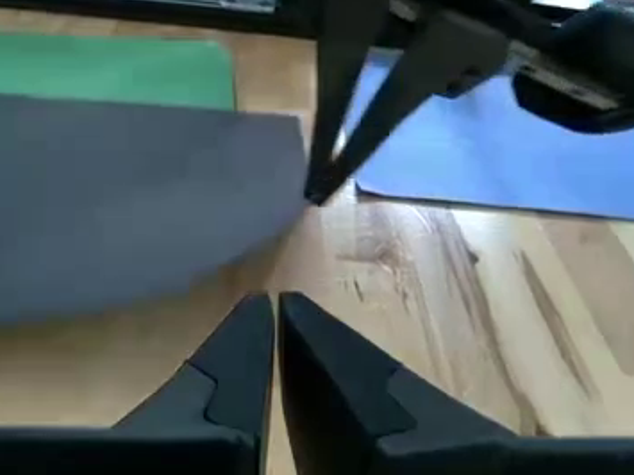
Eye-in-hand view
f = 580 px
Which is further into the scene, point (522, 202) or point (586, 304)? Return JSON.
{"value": "point (522, 202)"}
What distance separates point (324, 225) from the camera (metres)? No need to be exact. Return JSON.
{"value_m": 0.33}
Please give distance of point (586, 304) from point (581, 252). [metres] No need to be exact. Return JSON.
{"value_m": 0.04}
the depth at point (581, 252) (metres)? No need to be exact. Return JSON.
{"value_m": 0.35}
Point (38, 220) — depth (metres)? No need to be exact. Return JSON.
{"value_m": 0.28}
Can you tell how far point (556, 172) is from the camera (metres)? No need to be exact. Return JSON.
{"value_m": 0.42}
